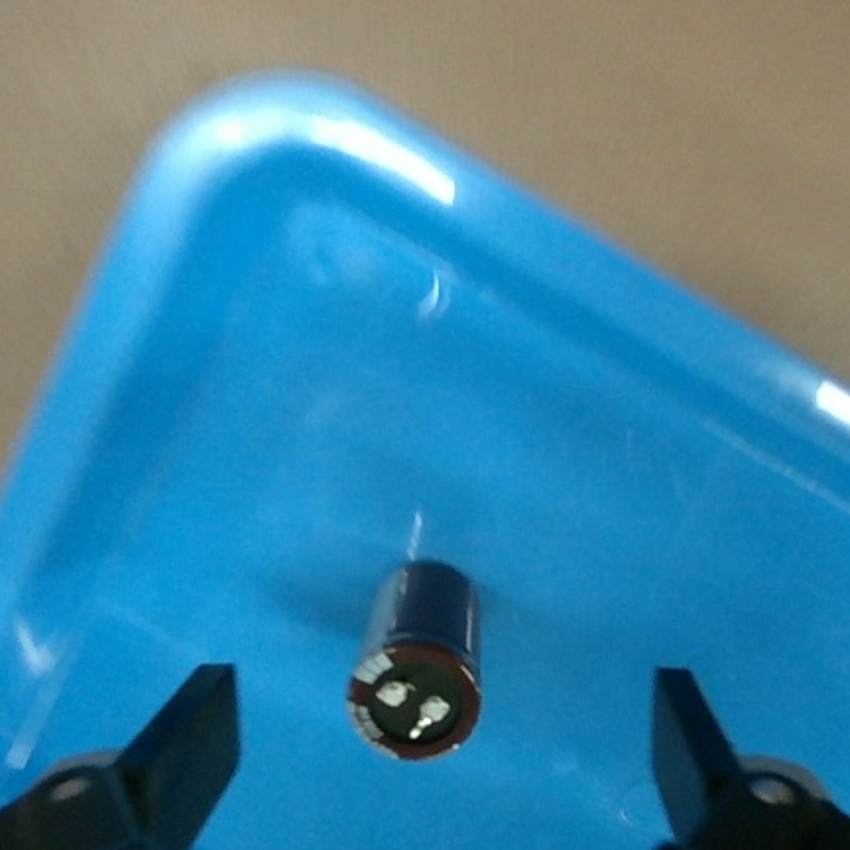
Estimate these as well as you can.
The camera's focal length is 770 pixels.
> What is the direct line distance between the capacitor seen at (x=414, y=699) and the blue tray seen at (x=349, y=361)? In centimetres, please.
Just about 8.6 cm.
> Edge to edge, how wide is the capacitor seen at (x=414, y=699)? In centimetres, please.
Close to 2.7 cm.
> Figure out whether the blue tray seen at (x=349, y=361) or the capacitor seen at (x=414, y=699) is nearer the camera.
Should be the capacitor.
